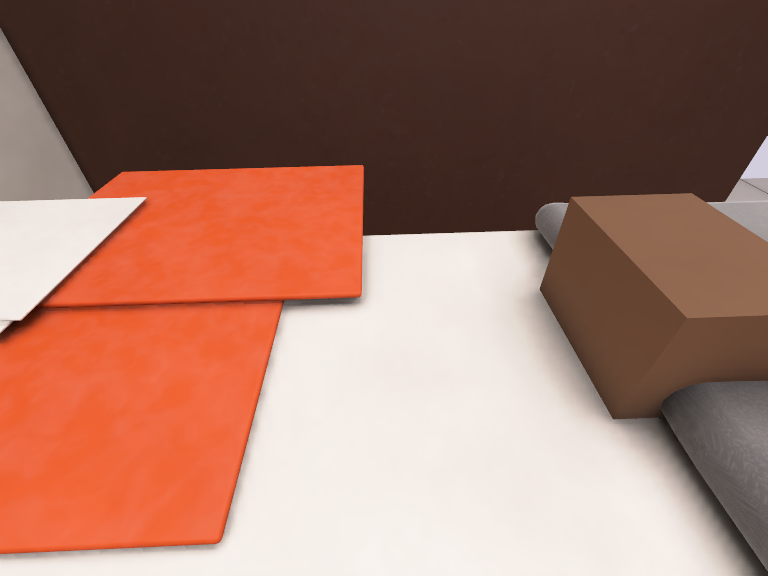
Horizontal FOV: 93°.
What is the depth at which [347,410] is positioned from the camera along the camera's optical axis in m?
0.314

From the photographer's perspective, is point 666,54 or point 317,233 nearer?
point 317,233

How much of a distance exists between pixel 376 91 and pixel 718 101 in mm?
1392

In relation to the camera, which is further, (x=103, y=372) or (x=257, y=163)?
(x=257, y=163)

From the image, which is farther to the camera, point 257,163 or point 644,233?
point 257,163

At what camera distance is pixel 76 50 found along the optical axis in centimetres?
128.8

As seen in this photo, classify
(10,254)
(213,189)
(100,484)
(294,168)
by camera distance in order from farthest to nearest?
(294,168) → (213,189) → (10,254) → (100,484)

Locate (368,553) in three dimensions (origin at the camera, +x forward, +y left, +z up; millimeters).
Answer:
(235, 10, -172)

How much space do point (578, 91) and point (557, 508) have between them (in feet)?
5.367

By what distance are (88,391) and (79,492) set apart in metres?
0.096

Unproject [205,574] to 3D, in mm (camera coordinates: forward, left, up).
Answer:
(227, 112, -180)

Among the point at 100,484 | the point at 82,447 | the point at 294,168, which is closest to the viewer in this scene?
the point at 100,484

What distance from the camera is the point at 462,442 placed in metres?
0.290

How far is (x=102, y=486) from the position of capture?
0.261m

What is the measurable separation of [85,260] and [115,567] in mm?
379

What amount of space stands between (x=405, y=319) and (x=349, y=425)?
135 mm

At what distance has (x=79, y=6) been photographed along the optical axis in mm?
1211

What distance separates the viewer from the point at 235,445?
0.283m

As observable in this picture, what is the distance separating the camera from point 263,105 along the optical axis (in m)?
1.424

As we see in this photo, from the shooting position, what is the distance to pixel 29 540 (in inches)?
9.29

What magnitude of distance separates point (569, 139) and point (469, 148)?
427mm

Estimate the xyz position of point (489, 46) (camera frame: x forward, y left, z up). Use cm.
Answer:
(132.5, -38.6, 88.3)

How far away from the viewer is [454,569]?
228 mm
